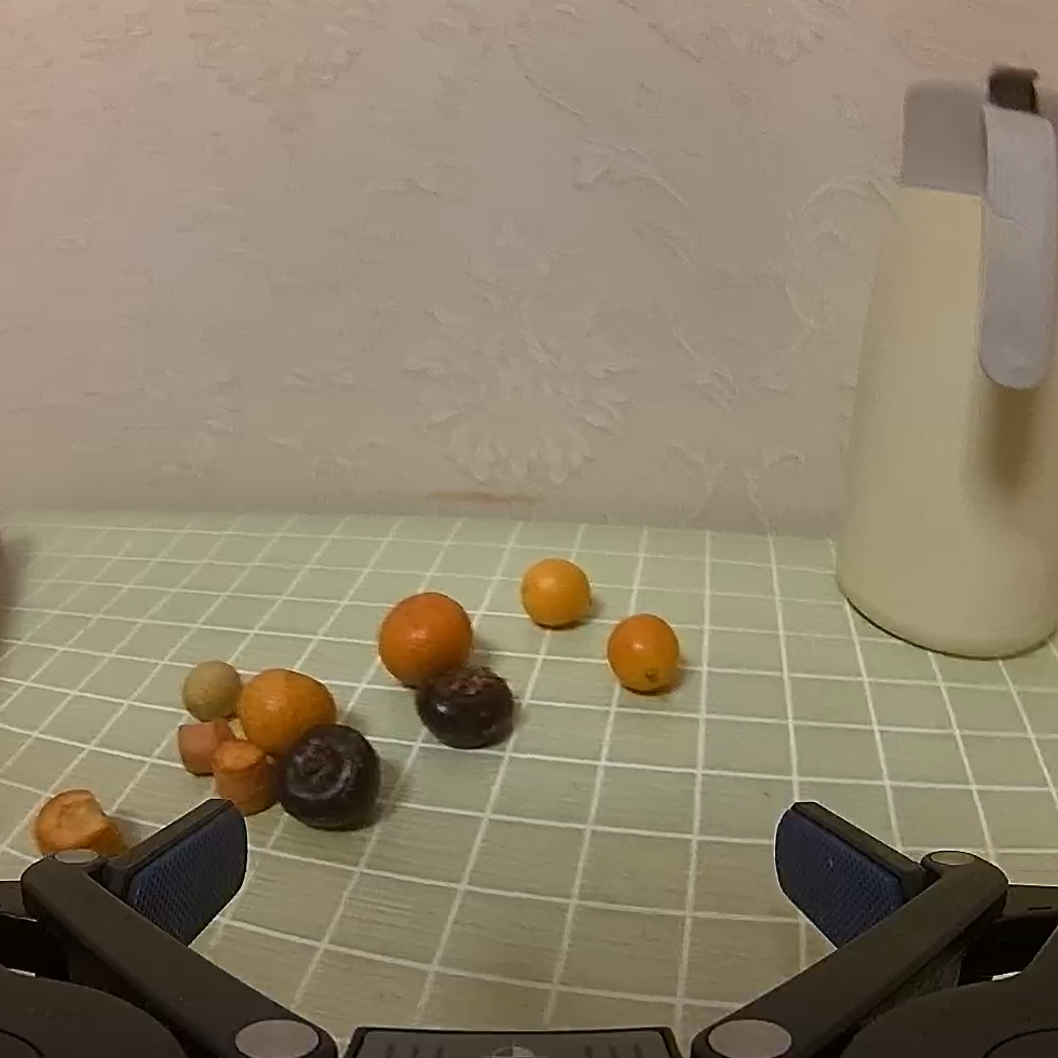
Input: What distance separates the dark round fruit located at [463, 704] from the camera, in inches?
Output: Depth: 12.5 in.
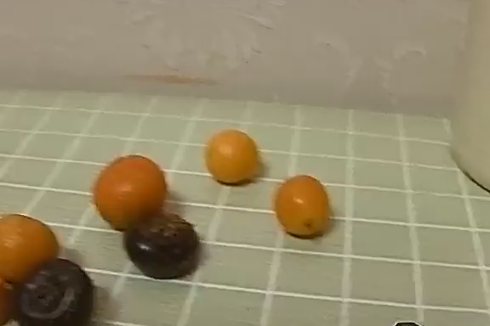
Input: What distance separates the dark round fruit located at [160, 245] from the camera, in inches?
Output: Depth: 12.5 in.
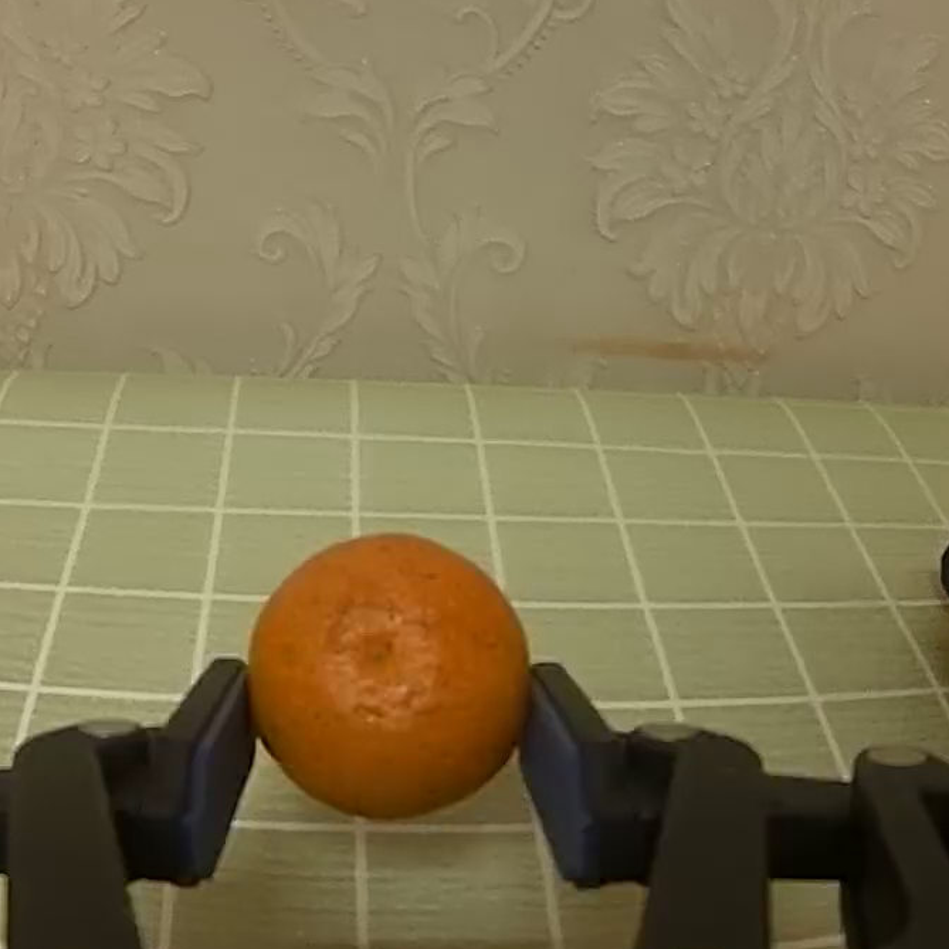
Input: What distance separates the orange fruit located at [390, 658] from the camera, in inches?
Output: Depth: 5.4 in.
